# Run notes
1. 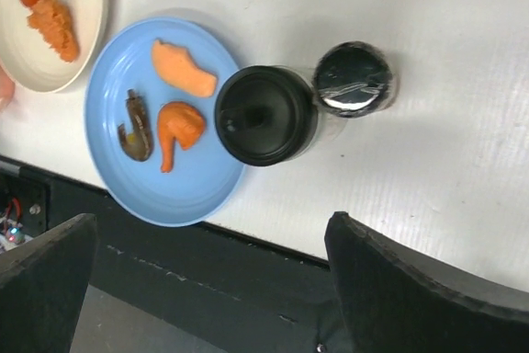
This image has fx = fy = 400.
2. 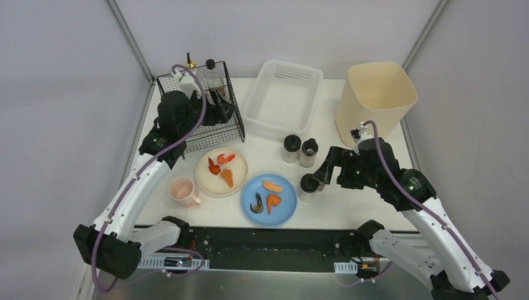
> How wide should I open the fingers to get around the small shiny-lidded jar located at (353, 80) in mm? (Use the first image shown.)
39
